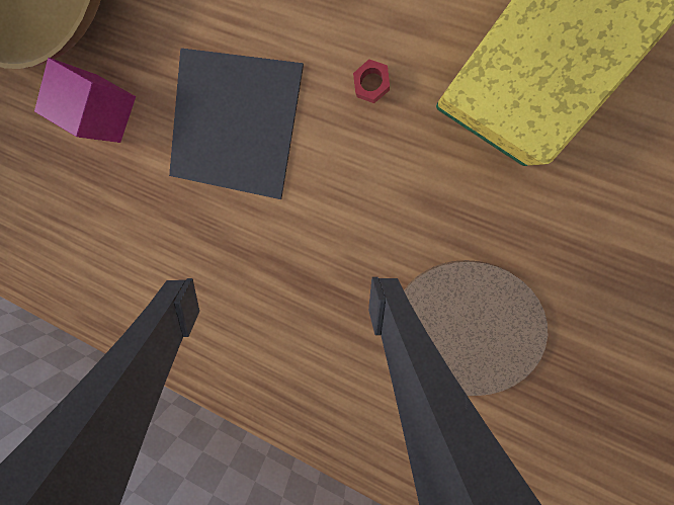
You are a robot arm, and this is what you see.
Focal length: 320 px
Going 10 cm along the direction the fingers point: short of the sponge at 561,53 still? (yes/no) Answer: No
how far is the hand from the block at 83,102 at the finger tips
In centimetres, please. Answer in a sentence. Answer: The gap between the jaw tips and the block at 83,102 is about 18.2 cm.
What advance is still needed to bring the fingertips level with the bowl at 21,6 in centimetres? Answer in a sentence. Answer: To be level with the bowl at 21,6, the gripper must still advance 18.6 cm.
depth from camera for the nut at 369,70
In centimetres, please. Answer in a sentence. Answer: In this image, the depth of the nut at 369,70 is roughly 18.5 cm.
Quick one: lateral offset from the jaws to the nut at 369,70 in centimetres? Answer in a sentence. Answer: Relative to the jaws, the side-to-side position of the nut at 369,70 is 4.5 cm right.
Tell me if the tool tip is pointed at the spot at pixel 442,304 with no more than 5 cm of miss. (yes/no) Answer: No
The coaster at 481,323 — how far ahead of the fingertips along the approach axis in centimetres? Answer in a sentence. Answer: Along where the gripper points, the separation between its tips and the coaster at 481,323 is 4.8 cm.
